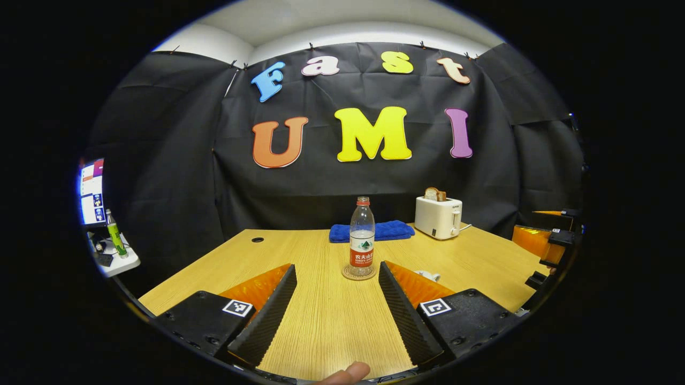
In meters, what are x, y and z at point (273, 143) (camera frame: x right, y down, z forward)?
(-0.326, -0.280, 0.739)

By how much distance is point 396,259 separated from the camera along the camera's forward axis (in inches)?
17.40

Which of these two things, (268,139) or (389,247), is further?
(268,139)

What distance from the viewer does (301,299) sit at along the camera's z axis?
27.4cm

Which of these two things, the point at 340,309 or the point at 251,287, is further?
the point at 340,309

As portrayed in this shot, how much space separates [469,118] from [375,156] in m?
0.59

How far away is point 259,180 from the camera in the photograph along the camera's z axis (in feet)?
2.41

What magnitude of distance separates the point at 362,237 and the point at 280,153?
23.64 inches

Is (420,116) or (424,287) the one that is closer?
(424,287)

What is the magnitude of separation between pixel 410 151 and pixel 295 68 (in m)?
0.84

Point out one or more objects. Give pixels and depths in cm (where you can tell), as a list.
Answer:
- table (299, 331)
- toaster (439, 216): 53.1 cm
- coaster (347, 273): 37.7 cm
- water bottle (361, 237)
- teapot (428, 275)

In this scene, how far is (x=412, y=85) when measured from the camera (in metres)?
0.67

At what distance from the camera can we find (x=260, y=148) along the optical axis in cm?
73.5

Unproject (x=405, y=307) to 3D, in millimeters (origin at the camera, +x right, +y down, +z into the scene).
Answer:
(38, 76, 76)

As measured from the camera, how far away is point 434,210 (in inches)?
21.99

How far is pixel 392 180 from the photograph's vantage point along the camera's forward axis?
70.9 centimetres

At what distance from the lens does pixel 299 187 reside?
735 mm

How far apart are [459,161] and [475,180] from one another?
150 mm
